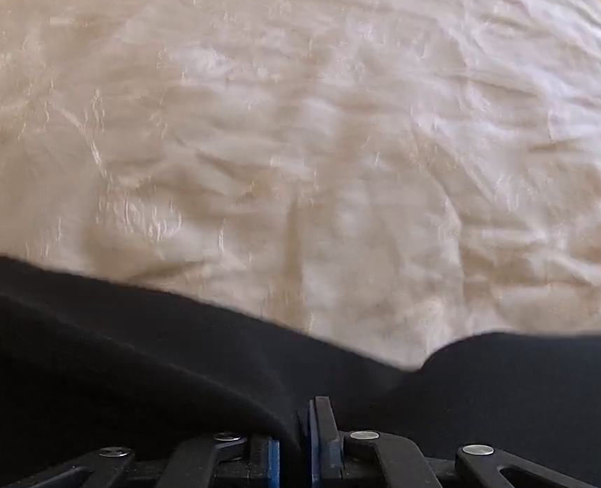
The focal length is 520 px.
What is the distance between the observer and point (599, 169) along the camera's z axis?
0.372m

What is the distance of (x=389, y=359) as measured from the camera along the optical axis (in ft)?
0.901

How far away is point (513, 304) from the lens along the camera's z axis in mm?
305

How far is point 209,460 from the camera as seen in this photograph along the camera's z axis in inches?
3.72

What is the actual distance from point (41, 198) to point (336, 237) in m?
0.189

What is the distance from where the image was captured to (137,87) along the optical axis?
36.2cm

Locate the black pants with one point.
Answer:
[37, 385]

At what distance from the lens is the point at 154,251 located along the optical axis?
29.2 centimetres

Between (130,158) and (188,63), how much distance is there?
0.342 ft

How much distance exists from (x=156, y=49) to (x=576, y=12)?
0.488 meters

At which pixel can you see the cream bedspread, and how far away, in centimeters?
(337, 106), 36.7 centimeters

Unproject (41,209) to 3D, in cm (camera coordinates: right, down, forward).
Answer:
(-16.4, -2.5, 30.1)

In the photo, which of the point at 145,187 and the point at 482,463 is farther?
the point at 145,187

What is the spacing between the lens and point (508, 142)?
37.1 cm

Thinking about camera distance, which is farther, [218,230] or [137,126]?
[137,126]

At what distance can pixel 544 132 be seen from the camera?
384mm

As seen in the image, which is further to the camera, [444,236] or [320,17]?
[320,17]

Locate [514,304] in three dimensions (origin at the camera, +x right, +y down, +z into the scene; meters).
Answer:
(0.134, 0.036, 0.305)

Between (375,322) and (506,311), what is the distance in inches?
3.43
